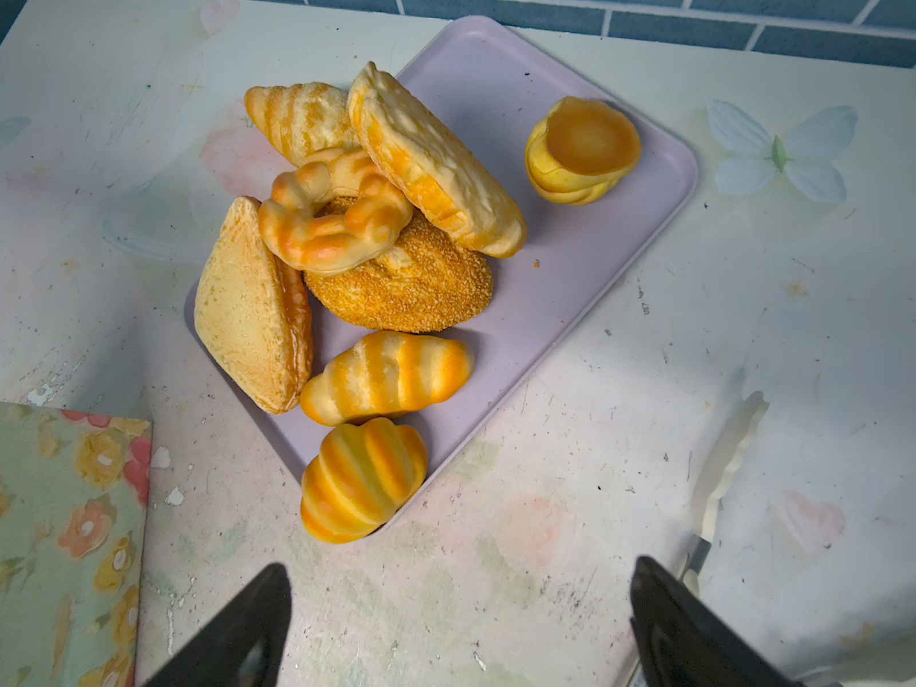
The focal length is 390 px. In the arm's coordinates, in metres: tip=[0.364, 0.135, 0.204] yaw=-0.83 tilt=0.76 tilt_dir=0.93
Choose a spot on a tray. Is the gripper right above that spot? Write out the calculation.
Tray: pixel (480, 77)
Spot straight below the gripper: (495, 513)
Offset right in the picture: about -0.001 m
Offset up in the picture: about 0.348 m
Picture right, in the arm's axes = (cos(yaw), sin(yaw)) = (cos(-0.83), sin(-0.83)) = (0.675, -0.738)
Picture up, in the arm's axes = (-sin(yaw), cos(yaw)) = (0.738, 0.675)
Move = offset right * picture right + offset up * picture up = -0.001 * (0.675, -0.738) + 0.348 * (0.738, 0.675) = (0.256, 0.236) m
Goal = tip + move = (0.364, 0.135) + (0.256, 0.236) = (0.620, 0.371) m
Length of the move = sqrt(0.256^2 + 0.236^2) = 0.348 m
Lined up (within 0.02 m)? 0.348 >= 0.02, so no
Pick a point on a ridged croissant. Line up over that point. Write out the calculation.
Ridged croissant: pixel (396, 373)
Spot straight below the gripper: (495, 513)
Offset right in the picture: about -0.063 m
Offset up in the picture: about 0.088 m
Picture right, in the arm's axes = (cos(yaw), sin(yaw)) = (cos(-0.83), sin(-0.83)) = (0.675, -0.738)
Picture up, in the arm's axes = (-sin(yaw), cos(yaw)) = (0.738, 0.675)
Move = offset right * picture right + offset up * picture up = -0.063 * (0.675, -0.738) + 0.088 * (0.738, 0.675) = (0.022, 0.106) m
Goal = tip + move = (0.364, 0.135) + (0.022, 0.106) = (0.386, 0.241) m
Length of the move = sqrt(0.022^2 + 0.106^2) = 0.108 m
Lined up before moving (within 0.02 m)? 0.108 >= 0.02, so no
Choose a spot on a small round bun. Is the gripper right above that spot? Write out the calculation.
Small round bun: pixel (423, 287)
Spot straight below the gripper: (495, 513)
Offset right in the picture: about -0.043 m
Offset up in the picture: about 0.142 m
Picture right, in the arm's axes = (cos(yaw), sin(yaw)) = (cos(-0.83), sin(-0.83)) = (0.675, -0.738)
Picture up, in the arm's axes = (-sin(yaw), cos(yaw)) = (0.738, 0.675)
Move = offset right * picture right + offset up * picture up = -0.043 * (0.675, -0.738) + 0.142 * (0.738, 0.675) = (0.076, 0.128) m
Goal = tip + move = (0.364, 0.135) + (0.076, 0.128) = (0.440, 0.263) m
Length of the move = sqrt(0.076^2 + 0.128^2) = 0.149 m
Lined up (within 0.02 m)? 0.149 >= 0.02, so no
